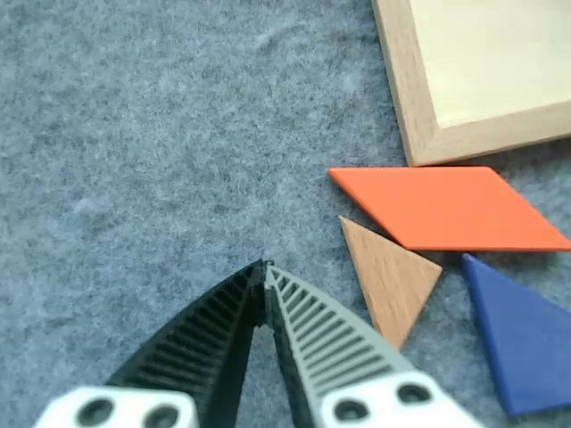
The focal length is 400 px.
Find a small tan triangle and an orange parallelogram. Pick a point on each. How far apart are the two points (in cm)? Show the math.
Small tan triangle: pixel (397, 278), depth ≈ 12.0 cm
Orange parallelogram: pixel (452, 209), depth ≈ 11.9 cm
Difference in the image plane ≈ 2.6 cm
Depth difference = 12.0 - 11.9 = 0.1 cm
Straight-line distance = √(difference in the image plane² + depth difference²) = √(2.6² + 0.1²) = 2.6 cm
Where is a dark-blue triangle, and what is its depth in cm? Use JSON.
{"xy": [526, 330], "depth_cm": 11.4}
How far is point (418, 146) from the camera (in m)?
0.12
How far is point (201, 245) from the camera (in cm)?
13.7
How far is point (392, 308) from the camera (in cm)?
12.0
